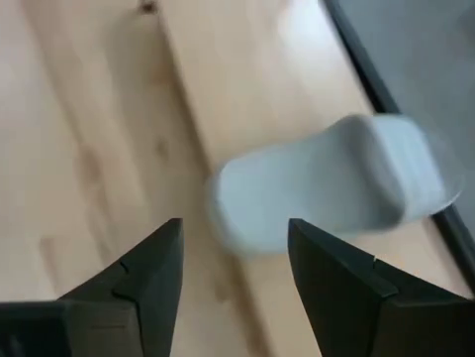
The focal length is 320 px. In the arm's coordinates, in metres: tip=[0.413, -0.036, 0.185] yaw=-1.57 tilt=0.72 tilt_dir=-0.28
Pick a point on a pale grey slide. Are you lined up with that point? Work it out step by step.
Pale grey slide: pixel (365, 178)
Going straight down, the gripper lands at: (174, 264)
Error right in the picture ≈ 0.153 m
Error up in the picture ≈ 0.070 m
Picture right, in the arm's axes = (cos(yaw), sin(yaw)) = (cos(-1.57), sin(-1.57)) = (0.001, -1.000)
Picture up, in the arm's axes = (-sin(yaw), cos(yaw)) = (1.000, 0.001)
Move = error right × picture right + error up × picture up = 0.153 × (0.001, -1.000) + 0.070 × (1.000, 0.001) = (0.070, -0.153) m
New position = tip + move = (0.413, -0.036) + (0.070, -0.153) = (0.483, -0.189) m
Length of the move = √(0.070² + (-0.153)²) = 0.168 m
Lined up (within 0.02 m)? 0.168 ≥ 0.02, so no
